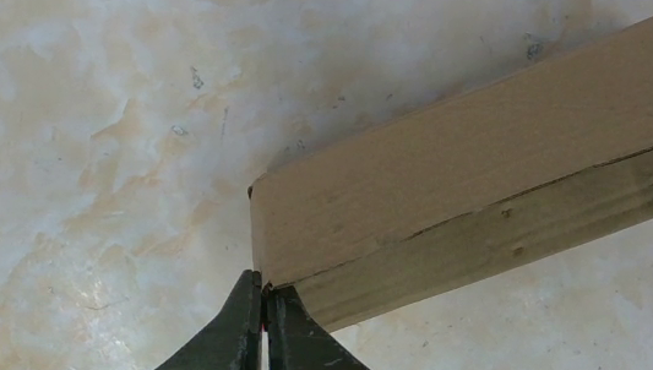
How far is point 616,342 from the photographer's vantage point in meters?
0.269

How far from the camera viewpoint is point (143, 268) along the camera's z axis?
24.9 centimetres

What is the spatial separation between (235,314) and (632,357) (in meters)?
0.240

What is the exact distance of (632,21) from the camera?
0.258m

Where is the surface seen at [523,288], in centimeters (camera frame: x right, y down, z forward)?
(9.4, 5.0, 26.3)

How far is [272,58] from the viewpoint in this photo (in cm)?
24.7

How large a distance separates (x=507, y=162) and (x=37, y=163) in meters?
0.211

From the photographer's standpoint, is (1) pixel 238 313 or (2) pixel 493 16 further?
(2) pixel 493 16

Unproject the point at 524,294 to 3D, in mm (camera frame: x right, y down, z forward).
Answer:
(95, 53, 264)

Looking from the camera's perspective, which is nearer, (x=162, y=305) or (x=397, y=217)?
(x=397, y=217)

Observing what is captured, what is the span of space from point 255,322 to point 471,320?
0.185 m

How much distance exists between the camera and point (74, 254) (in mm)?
246

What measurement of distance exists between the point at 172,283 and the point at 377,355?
0.107m

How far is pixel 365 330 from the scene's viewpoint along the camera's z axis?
0.851 feet

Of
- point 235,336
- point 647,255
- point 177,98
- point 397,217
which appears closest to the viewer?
point 235,336

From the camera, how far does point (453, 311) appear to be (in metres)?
0.262

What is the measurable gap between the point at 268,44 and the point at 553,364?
0.206 meters

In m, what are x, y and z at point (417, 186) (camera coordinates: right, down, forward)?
(0.022, 0.001, 0.137)

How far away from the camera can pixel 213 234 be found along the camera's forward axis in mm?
250

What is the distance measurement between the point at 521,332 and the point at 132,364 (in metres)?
0.192

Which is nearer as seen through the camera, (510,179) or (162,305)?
(510,179)

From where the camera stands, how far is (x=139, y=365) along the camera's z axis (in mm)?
252

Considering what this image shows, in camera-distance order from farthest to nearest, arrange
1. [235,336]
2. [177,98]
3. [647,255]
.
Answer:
[647,255]
[177,98]
[235,336]
